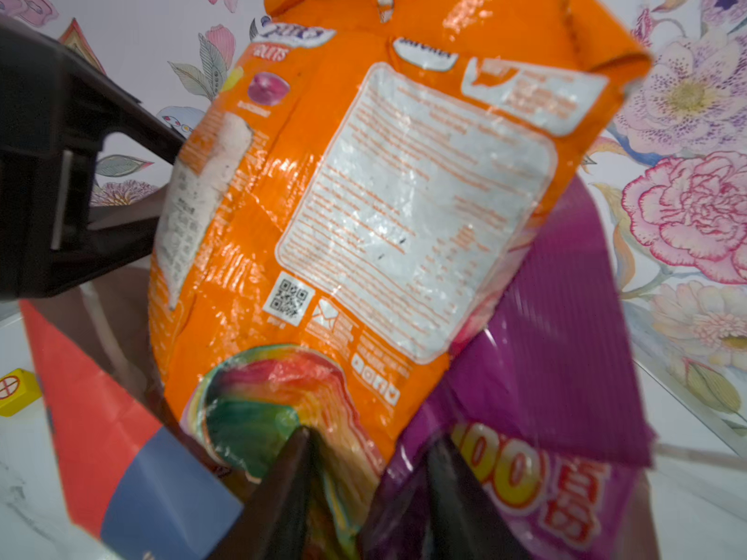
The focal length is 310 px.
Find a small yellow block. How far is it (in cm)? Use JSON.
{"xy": [12, 391], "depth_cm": 30.3}
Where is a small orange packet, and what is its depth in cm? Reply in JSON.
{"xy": [383, 152], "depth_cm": 8.5}
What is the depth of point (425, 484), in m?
0.08
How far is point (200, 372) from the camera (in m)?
0.09
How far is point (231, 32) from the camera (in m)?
0.35
